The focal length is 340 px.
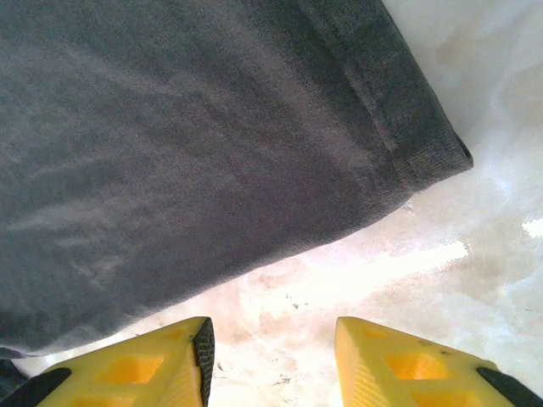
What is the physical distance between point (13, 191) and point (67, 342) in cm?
11.5

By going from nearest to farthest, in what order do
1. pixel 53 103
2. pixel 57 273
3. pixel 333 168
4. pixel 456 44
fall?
1. pixel 456 44
2. pixel 333 168
3. pixel 53 103
4. pixel 57 273

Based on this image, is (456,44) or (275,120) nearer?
(456,44)

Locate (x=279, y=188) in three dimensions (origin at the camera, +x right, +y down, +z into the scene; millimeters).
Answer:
(4, -8, 153)

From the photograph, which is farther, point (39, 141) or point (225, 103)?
point (39, 141)

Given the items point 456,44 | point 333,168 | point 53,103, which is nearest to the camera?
point 456,44

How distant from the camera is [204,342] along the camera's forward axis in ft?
0.28

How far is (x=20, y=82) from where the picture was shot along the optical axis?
18.4cm

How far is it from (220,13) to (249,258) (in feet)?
0.37

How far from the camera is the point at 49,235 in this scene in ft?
0.73

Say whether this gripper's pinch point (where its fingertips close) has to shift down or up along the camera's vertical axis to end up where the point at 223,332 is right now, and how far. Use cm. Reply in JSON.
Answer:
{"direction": "down", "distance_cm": 4.0}

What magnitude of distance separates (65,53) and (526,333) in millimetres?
251

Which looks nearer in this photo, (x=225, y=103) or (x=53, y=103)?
(x=225, y=103)

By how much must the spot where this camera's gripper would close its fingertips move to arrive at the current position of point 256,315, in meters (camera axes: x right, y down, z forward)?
(-0.009, 0.025, 0.093)

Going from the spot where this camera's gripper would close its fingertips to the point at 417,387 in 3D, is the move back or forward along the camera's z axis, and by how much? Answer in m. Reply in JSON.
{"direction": "back", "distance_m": 0.036}

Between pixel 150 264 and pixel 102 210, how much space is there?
0.04 m

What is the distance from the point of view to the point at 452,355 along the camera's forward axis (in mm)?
67

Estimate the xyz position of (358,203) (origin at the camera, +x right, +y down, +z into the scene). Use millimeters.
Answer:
(37, -1, 142)

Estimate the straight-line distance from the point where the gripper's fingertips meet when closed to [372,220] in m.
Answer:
0.07

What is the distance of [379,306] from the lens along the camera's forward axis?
158mm

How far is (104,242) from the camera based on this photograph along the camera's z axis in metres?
0.21

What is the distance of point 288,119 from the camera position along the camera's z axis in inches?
5.55

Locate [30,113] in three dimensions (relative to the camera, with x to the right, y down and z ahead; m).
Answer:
(-0.138, -0.054, 0.189)

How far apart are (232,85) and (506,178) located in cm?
11.4

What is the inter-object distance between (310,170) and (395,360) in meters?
0.09

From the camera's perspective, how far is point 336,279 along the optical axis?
161 millimetres

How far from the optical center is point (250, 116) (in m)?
0.15
